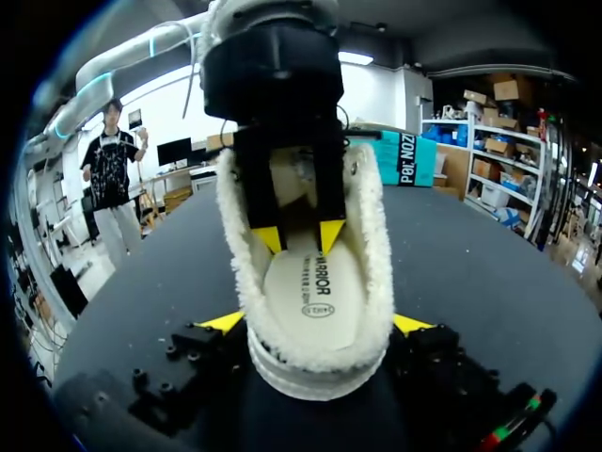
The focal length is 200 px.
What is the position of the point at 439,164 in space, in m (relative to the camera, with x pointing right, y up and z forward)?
(1.367, 0.827, 1.714)

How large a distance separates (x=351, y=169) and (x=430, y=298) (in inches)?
4.63

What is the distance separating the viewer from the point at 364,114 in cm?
297.0

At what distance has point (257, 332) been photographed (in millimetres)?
69

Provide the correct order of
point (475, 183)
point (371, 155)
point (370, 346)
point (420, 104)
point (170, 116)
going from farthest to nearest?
point (420, 104)
point (170, 116)
point (475, 183)
point (371, 155)
point (370, 346)

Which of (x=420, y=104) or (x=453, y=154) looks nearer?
(x=453, y=154)

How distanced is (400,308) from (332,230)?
0.081 metres

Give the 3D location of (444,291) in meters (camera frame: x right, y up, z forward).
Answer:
(0.110, -0.043, 0.137)

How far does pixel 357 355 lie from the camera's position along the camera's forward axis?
0.213 ft

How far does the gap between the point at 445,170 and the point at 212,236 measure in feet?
7.911

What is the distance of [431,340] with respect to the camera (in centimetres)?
6.1

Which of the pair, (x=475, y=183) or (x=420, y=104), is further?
(x=420, y=104)

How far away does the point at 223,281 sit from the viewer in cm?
15.8

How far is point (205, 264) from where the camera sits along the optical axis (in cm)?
18.0

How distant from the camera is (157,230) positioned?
0.264 m

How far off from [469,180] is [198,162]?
390.0cm

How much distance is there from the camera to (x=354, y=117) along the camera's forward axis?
2942 mm

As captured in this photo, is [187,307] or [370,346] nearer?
[370,346]

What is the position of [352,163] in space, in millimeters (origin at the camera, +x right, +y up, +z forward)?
(28, 56, 135)

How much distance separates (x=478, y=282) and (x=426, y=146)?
0.467 meters

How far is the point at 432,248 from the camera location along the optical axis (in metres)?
0.199

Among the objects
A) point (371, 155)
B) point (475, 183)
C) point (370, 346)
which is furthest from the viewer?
point (475, 183)

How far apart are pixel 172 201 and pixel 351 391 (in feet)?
10.501
